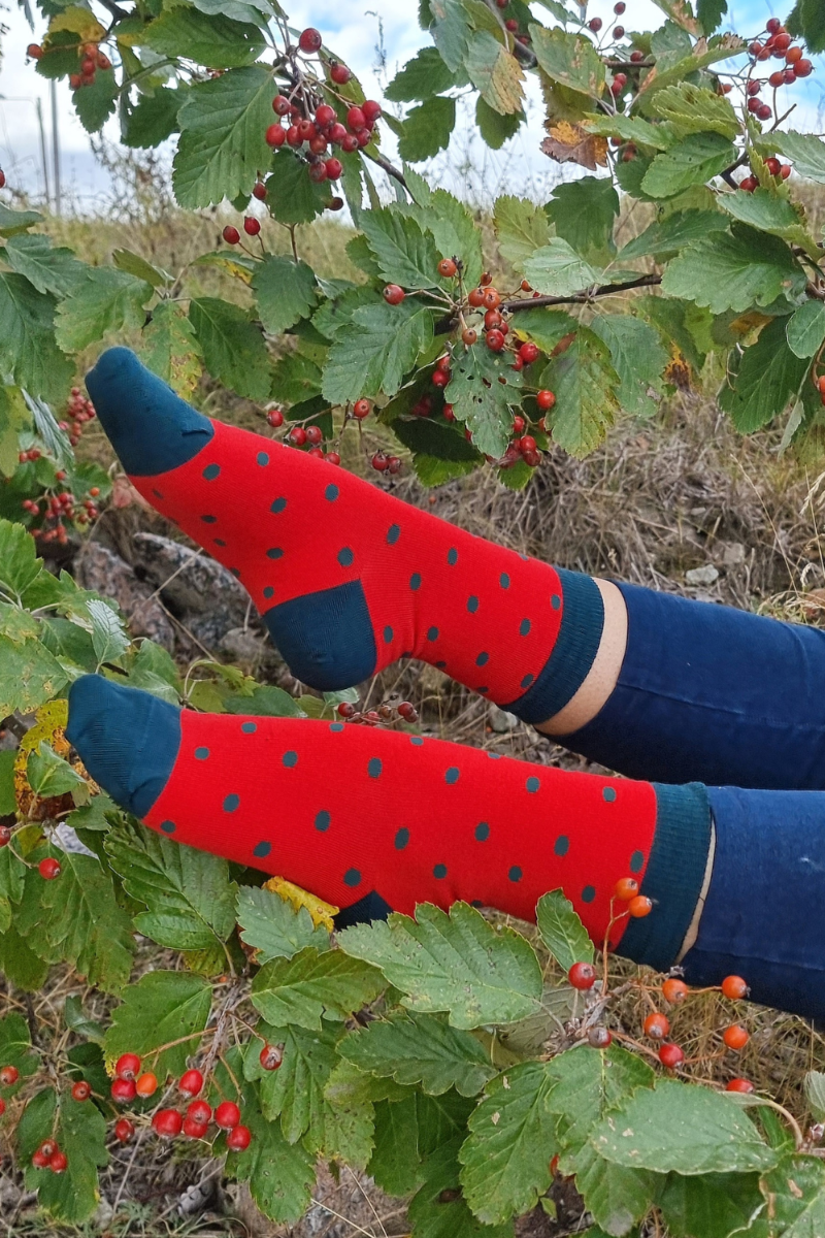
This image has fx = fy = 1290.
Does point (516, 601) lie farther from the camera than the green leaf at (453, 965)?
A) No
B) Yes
B
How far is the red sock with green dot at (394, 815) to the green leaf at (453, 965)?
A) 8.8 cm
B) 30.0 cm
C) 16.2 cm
C
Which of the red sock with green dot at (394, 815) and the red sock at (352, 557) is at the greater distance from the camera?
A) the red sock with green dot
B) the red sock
B
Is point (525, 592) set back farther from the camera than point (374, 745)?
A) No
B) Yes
B
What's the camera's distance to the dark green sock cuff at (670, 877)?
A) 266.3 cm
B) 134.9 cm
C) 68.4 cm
C
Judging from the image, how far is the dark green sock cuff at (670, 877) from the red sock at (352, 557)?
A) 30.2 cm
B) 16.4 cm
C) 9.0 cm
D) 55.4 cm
A
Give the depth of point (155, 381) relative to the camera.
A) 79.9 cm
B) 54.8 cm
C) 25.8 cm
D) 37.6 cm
A
